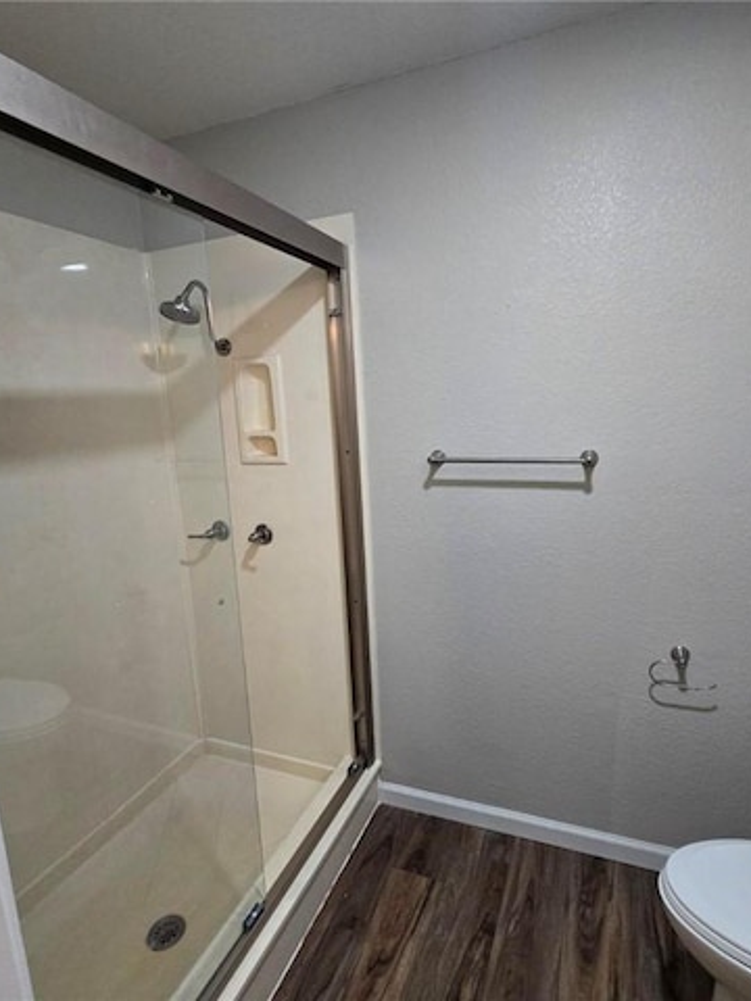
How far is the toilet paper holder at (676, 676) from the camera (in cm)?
150.6
